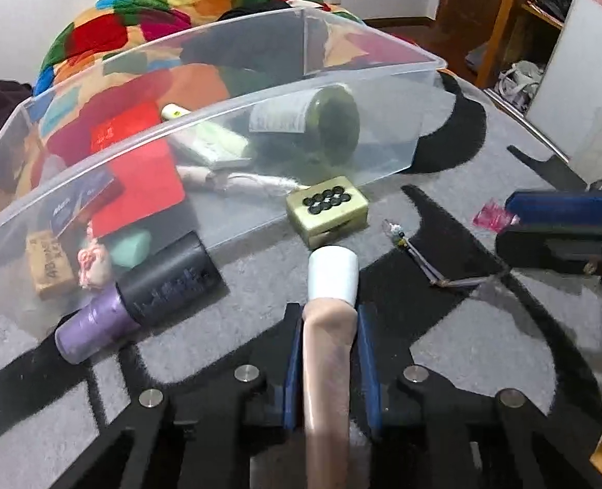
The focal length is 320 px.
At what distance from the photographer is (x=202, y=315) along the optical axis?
136 millimetres

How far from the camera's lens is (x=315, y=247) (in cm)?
15.3

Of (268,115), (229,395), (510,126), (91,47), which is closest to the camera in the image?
(229,395)

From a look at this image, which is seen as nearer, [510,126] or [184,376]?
[184,376]

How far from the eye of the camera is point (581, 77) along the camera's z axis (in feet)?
2.357

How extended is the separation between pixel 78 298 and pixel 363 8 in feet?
7.584

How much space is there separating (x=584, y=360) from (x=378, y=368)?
0.120 metres

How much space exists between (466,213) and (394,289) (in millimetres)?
71

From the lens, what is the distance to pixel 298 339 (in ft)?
0.325

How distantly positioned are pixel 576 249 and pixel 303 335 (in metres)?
0.100

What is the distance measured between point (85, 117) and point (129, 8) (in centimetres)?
62.7

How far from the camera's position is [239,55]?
0.744 ft

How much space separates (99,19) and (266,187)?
77.2 centimetres

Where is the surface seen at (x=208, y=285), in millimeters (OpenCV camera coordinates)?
(-40, 17, 131)

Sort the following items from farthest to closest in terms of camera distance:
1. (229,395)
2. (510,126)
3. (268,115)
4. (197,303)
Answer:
(510,126)
(197,303)
(268,115)
(229,395)

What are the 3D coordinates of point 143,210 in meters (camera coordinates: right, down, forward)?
(-0.064, -0.013, 0.118)

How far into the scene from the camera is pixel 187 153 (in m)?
0.109

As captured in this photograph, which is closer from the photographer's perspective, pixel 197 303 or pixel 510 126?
pixel 197 303

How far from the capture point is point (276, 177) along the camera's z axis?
0.142 m

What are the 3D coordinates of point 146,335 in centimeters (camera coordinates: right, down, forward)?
(-7.2, 4.2, 13.1)

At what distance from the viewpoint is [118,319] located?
0.390 ft

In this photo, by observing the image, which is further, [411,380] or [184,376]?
[184,376]

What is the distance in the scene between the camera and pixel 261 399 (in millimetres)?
75
